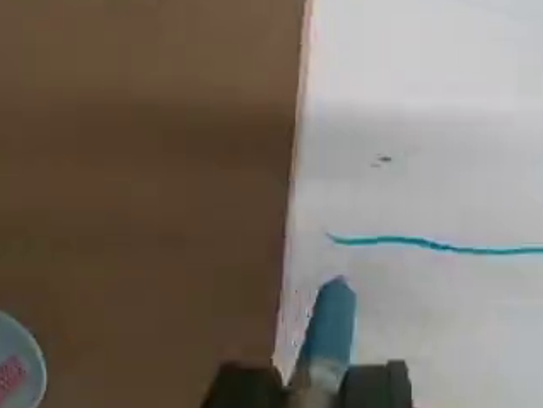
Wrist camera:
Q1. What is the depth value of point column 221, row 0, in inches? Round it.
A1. 13 in

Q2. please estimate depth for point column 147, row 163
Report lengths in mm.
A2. 349 mm

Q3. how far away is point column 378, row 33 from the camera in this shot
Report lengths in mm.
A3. 312 mm

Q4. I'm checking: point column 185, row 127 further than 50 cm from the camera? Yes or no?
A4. No

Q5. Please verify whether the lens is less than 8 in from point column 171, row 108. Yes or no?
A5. No

